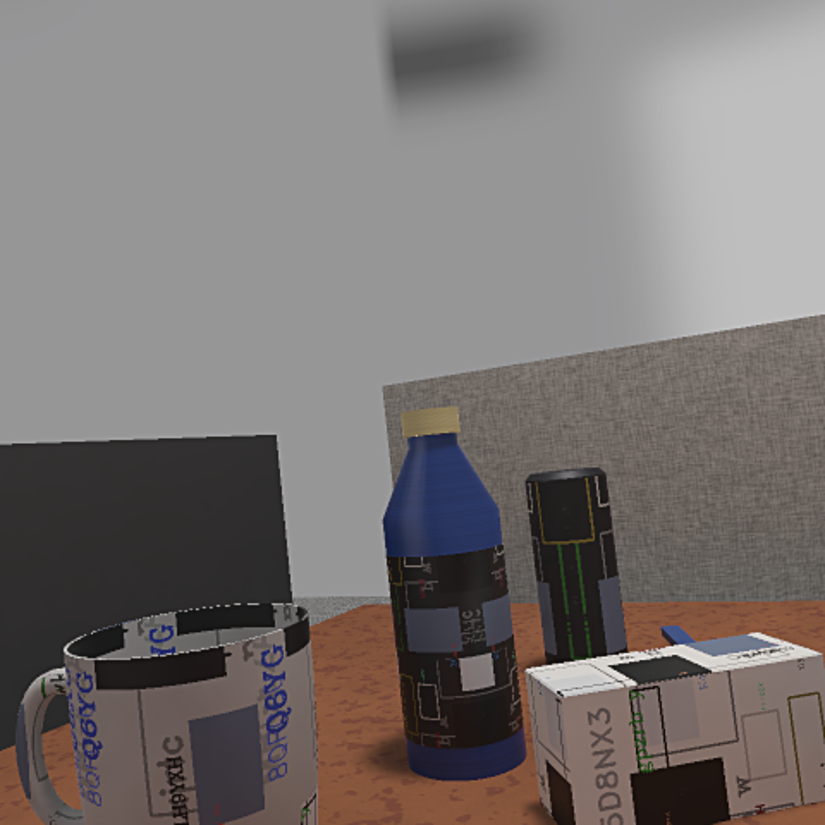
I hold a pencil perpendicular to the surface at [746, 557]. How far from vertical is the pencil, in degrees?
90°
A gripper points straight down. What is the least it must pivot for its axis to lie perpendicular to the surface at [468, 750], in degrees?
89°
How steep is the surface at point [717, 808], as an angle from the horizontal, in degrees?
90°
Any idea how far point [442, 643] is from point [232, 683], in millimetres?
127 mm
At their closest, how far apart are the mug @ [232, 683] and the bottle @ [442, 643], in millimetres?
63 mm
